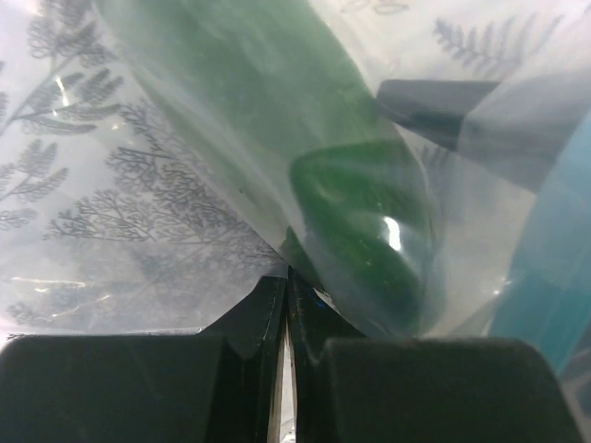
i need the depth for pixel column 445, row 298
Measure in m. Estimated at 0.187 m.
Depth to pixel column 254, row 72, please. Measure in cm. Estimated at 10.3 cm.
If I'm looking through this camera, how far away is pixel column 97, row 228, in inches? Roughly 4.7 in from the viewpoint.
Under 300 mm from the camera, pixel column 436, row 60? yes
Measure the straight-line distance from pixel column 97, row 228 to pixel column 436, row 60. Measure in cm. roughly 11.9 cm
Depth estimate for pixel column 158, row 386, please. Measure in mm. Its depth is about 30 mm.
